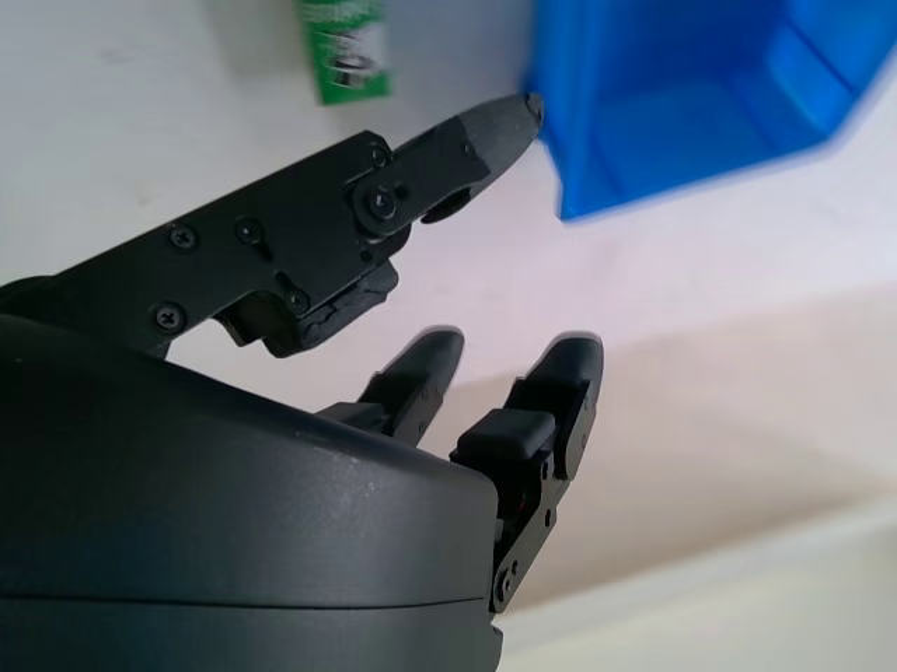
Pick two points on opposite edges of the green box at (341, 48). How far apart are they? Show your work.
True size ≈ 3.3 cm
Opposite edges: (311, 53), (386, 43)
Size in pixels = √((386 − 311)² + (53 − 43)²) = 76 px
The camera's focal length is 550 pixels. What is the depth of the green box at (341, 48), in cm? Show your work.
Distance from the camera = focal length × true size ÷ size in pixels = 550 × 3.3 ÷ 76 = 23.9 cm
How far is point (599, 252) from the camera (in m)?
0.47
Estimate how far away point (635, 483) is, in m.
0.94
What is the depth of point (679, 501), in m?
0.93
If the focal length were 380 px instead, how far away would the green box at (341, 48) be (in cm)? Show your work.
Distance from the camera = focal length × true size ÷ size in pixels = 380 × 3.3 ÷ 76 = 16.5 cm
